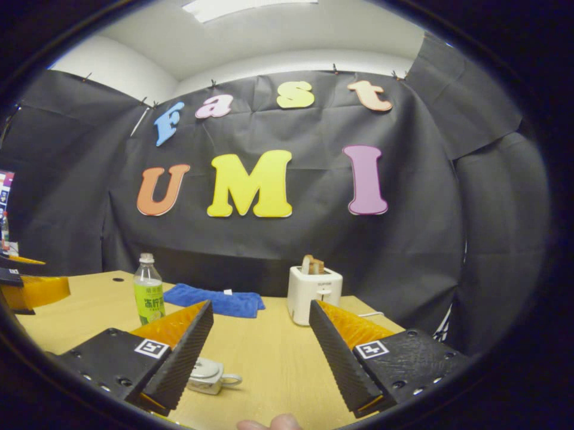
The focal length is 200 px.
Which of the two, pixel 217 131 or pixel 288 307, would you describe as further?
pixel 217 131

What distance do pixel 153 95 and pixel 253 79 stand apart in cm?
107.4

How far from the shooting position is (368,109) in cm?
73.8

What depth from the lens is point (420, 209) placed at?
2.033 feet

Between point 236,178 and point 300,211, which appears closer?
point 300,211

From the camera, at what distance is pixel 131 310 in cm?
33.5

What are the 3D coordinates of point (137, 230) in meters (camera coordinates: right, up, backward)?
(-0.755, -0.086, -0.746)

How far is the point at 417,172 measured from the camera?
0.65m

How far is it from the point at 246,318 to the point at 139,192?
925 mm

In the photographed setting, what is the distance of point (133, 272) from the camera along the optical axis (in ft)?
2.36

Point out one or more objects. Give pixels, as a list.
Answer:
- small white teapot [207, 375]

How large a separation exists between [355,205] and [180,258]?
0.75m

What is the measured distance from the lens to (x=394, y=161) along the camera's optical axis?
2.186ft

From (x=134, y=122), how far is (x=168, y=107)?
0.30 meters

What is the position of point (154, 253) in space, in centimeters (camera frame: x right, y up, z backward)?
(-61.8, -20.5, -72.2)

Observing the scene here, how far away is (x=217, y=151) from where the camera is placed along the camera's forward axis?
0.83m

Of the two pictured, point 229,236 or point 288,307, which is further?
point 229,236

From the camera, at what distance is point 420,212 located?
24.29 inches
